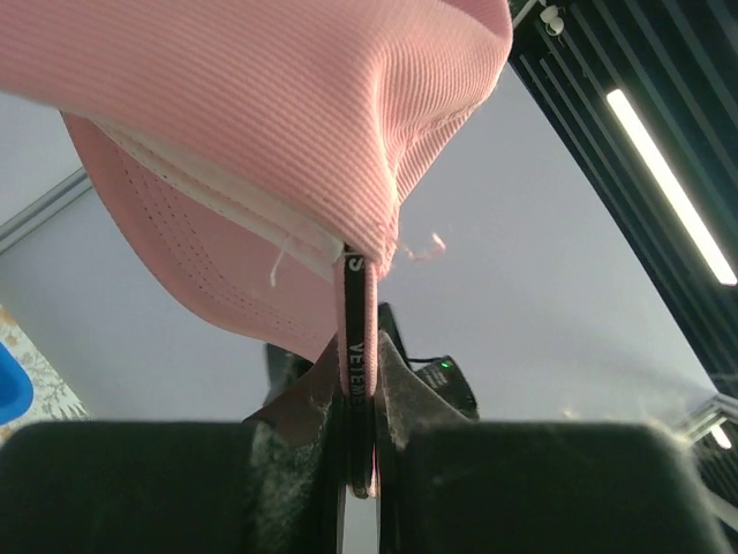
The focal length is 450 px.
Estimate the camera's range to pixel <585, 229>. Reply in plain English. Along the camera's viewing axis, pixel <585, 229> is 824 millimetres out.
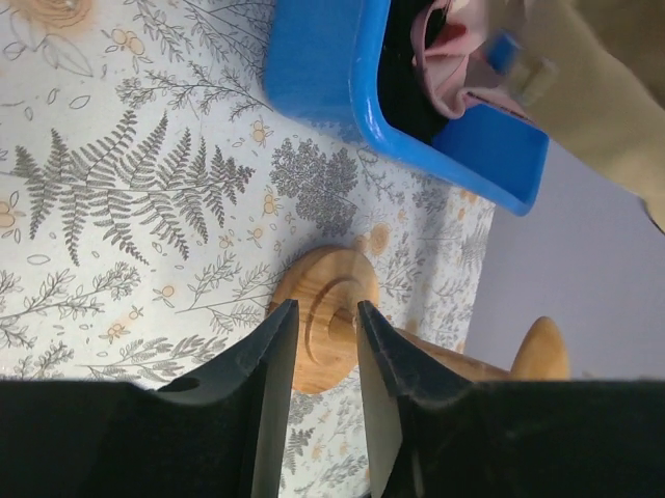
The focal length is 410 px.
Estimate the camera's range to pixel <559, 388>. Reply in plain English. Along the camera's viewing axis, pixel <559, 388> is 34 millimetres out.
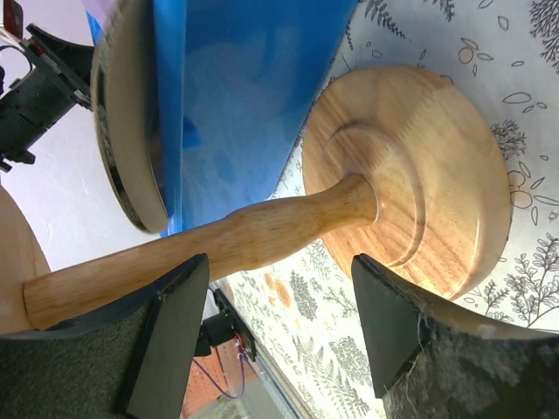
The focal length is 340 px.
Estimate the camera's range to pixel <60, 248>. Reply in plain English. Along the camera's viewing axis, pixel <60, 248> is 812 millimetres out.
